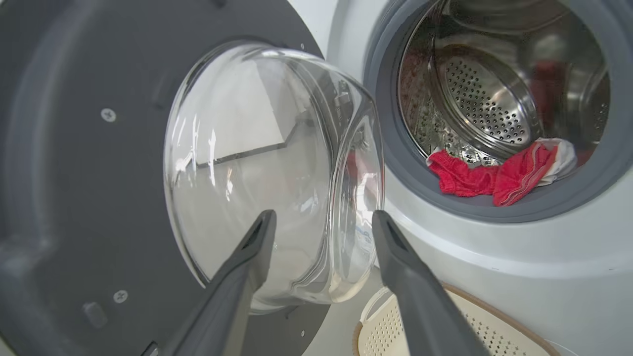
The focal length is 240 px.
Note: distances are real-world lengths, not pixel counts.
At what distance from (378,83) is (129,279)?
389mm

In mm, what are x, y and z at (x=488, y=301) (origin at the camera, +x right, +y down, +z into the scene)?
(296, 213, 398)

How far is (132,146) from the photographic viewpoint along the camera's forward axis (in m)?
0.14

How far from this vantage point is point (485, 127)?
1.931 ft

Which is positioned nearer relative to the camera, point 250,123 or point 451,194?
point 250,123

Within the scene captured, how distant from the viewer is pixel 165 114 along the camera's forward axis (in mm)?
160

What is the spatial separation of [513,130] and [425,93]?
0.22 meters

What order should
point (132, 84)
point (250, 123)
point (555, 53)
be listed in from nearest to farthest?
point (132, 84) < point (250, 123) < point (555, 53)

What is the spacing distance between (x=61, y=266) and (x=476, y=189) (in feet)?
1.56

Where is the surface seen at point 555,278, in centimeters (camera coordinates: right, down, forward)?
(30.8, 13.0, 29.1)

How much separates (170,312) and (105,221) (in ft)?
0.25

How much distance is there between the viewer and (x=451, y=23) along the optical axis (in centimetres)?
51.0

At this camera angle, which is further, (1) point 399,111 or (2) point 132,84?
(1) point 399,111

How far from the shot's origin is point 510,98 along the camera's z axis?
54.5 centimetres

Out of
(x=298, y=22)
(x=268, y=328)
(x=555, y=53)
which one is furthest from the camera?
(x=555, y=53)

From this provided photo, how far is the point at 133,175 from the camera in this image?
145 millimetres

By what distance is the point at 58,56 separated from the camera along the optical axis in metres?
0.12

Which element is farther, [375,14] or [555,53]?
[555,53]

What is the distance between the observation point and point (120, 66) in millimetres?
139

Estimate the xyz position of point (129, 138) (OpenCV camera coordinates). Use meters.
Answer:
(-0.111, -0.023, 0.144)

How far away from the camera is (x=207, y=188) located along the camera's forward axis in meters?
0.18

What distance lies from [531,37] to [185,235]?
69.2cm

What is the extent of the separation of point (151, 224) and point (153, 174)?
3.2 cm
